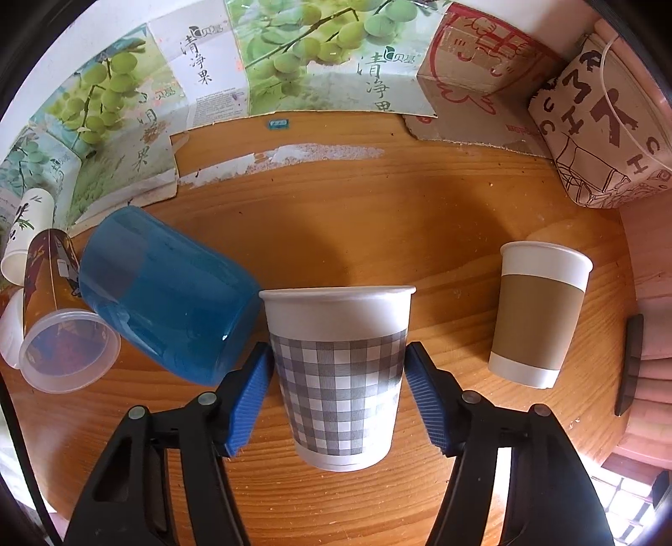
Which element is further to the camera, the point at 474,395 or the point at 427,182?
the point at 427,182

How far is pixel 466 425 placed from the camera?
6.5 centimetres

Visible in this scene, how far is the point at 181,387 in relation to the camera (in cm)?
14.3

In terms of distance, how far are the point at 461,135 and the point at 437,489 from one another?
0.297 meters

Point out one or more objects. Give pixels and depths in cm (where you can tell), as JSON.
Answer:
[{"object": "clear printed plastic cup", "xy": [58, 331]}, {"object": "brown-sleeved paper cup", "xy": [540, 313], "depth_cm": 11.1}, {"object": "blue translucent tumbler", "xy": [168, 294], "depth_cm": 9.8}, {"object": "white cup", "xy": [27, 234]}, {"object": "grey-checked paper cup", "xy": [338, 373], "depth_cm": 9.1}]

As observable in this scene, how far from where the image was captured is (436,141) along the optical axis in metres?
0.179

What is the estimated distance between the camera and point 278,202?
0.537 ft

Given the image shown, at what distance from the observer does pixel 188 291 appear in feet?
0.327

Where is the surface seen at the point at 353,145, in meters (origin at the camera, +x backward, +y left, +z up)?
(-0.173, -0.012, 0.100)

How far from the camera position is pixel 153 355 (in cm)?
9.9

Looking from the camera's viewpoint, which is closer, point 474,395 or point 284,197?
point 474,395

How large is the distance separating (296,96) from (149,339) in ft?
0.677

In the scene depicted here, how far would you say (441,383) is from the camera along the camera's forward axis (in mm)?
84

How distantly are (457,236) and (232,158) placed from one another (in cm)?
17.5

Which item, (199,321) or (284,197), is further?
(284,197)

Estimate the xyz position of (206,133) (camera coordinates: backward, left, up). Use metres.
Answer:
(-0.168, 0.108, 0.121)

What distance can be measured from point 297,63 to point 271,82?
30mm

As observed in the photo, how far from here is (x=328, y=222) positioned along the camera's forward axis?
164 mm
